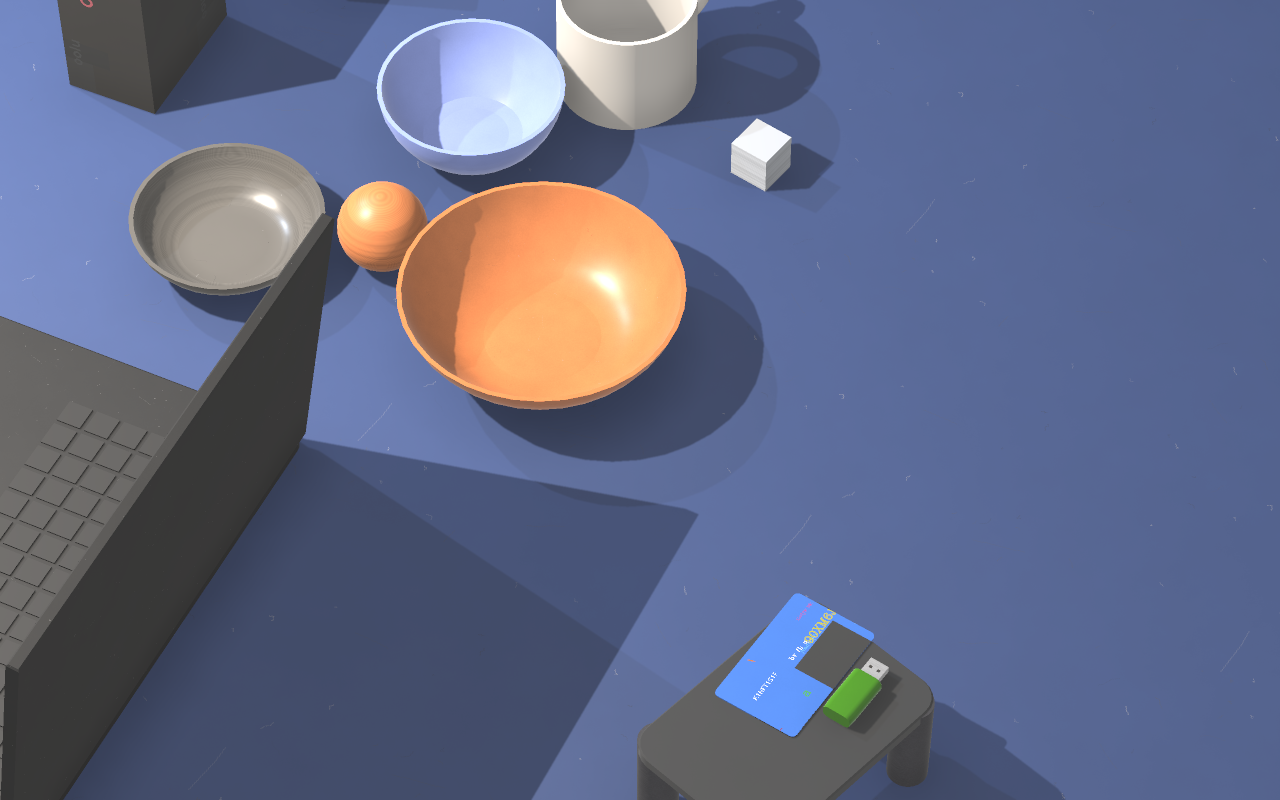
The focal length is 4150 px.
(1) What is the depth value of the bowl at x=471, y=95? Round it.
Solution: 270 centimeters
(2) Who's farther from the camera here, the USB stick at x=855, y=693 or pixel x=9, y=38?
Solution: pixel x=9, y=38
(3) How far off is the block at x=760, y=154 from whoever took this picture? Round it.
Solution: 264 centimeters
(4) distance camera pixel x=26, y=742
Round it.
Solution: 222 centimeters
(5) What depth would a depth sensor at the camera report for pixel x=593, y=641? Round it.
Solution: 243 centimeters
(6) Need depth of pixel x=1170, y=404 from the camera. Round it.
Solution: 255 centimeters
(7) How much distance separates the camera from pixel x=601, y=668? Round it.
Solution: 242 centimeters
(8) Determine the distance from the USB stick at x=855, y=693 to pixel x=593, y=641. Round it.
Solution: 19 centimeters
